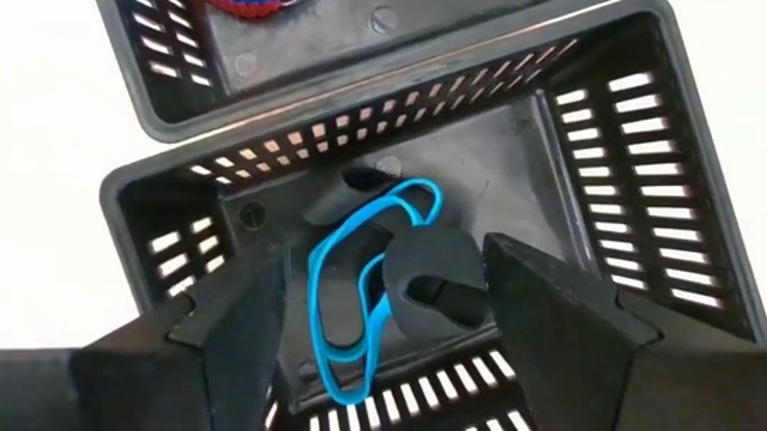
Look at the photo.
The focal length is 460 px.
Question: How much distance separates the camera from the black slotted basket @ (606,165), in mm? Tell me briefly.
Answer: The black slotted basket @ (606,165) sits 154 mm from the camera.

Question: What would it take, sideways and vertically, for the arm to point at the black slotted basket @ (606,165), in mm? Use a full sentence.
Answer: The lateral and vertical move bringing the gripper in line with the black slotted basket @ (606,165) is 76 mm right and 5 mm up.

